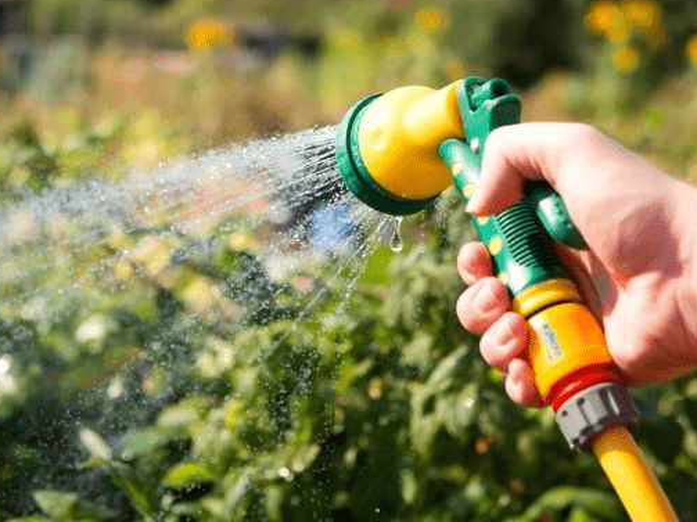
will need to grip the yellow nozzle head at (399, 147), how wide is it
Tell me briefly.
Answer:
About 5.6 cm, judging by the image.
